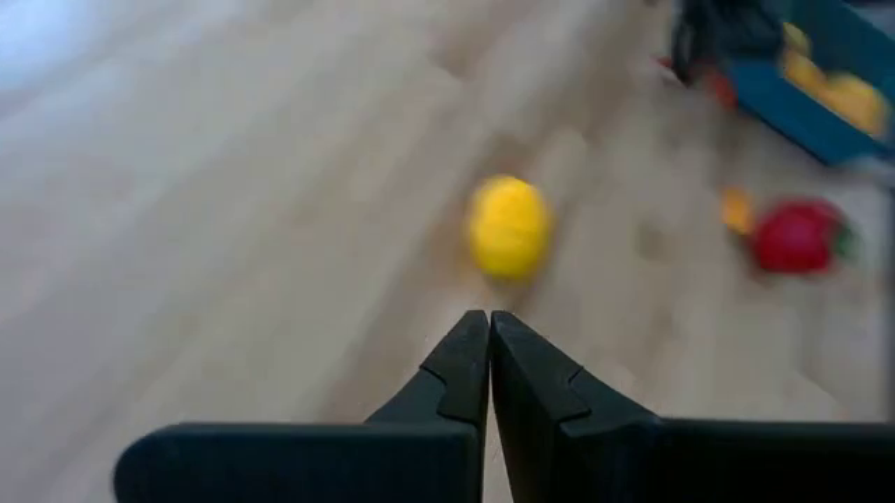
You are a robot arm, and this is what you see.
**Question:** Any idea how wide the lemon at <508, 211> is? (in cm) Number only.
**Answer:** 4.9

**Question:** What's farther from the viewpoint: the lemon at <508, 211> or the red fruit at <800, 231>?
**Answer:** red fruit

